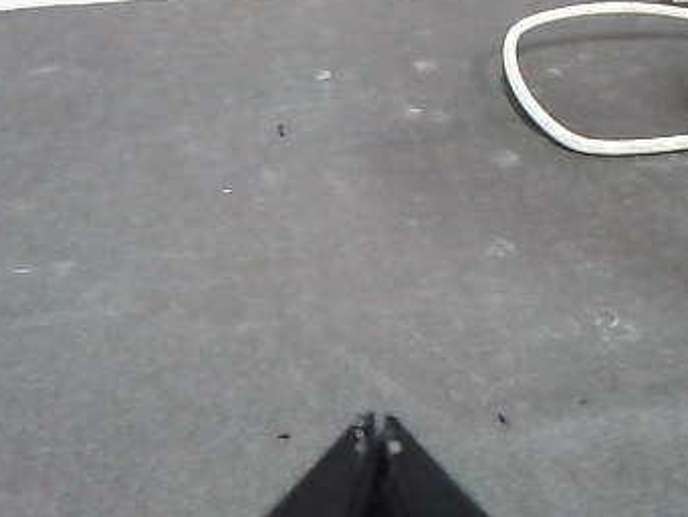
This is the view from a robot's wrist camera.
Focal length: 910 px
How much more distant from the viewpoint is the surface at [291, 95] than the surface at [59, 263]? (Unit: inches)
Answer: 5.7 in
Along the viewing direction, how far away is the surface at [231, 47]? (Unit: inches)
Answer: 25.0 in
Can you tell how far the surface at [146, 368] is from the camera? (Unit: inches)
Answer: 13.5 in
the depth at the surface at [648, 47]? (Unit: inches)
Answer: 22.8 in
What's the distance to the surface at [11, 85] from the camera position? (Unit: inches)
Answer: 23.6 in
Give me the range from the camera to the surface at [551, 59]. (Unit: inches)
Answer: 22.7 in
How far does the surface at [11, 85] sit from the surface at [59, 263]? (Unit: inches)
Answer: 9.3 in
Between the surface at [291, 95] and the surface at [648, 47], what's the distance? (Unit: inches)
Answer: 9.1 in
